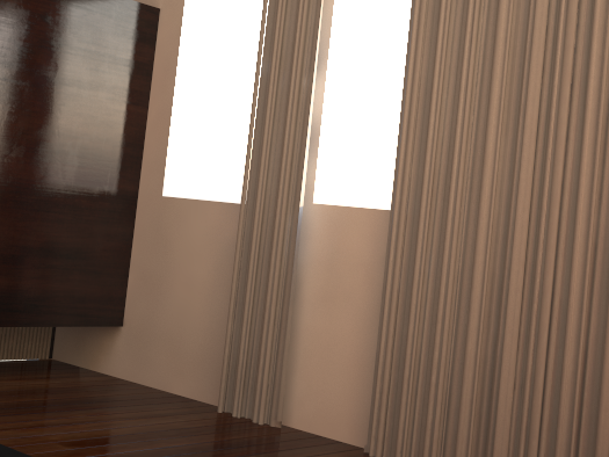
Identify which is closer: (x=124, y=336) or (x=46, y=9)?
(x=46, y=9)

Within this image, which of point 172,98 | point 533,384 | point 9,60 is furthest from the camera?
point 172,98

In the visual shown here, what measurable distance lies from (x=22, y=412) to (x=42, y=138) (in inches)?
55.8

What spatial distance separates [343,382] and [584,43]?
1816mm

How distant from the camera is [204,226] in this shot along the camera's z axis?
5.34 metres

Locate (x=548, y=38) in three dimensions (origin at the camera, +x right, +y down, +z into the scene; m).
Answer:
(0.97, -0.76, 4.10)

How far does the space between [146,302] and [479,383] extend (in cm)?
207

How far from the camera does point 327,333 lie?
4.78m

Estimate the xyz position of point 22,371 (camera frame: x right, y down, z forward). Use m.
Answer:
(-1.51, 0.76, 5.51)

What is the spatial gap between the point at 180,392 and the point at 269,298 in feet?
2.79

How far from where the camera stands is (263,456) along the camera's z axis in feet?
13.9

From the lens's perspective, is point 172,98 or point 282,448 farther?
point 172,98

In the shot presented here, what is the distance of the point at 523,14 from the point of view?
4.19 metres

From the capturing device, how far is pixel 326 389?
188 inches

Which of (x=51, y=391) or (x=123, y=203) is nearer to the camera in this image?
(x=51, y=391)

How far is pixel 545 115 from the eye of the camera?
13.5ft

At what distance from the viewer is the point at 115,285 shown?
562 centimetres

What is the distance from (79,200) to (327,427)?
1.77m

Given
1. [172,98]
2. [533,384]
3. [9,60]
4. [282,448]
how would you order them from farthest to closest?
1. [172,98]
2. [9,60]
3. [282,448]
4. [533,384]

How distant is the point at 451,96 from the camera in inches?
172

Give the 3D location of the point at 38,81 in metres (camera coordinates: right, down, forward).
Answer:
(-1.34, -0.74, 5.10)

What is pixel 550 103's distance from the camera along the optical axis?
4.06 meters

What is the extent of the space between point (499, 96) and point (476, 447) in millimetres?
1406
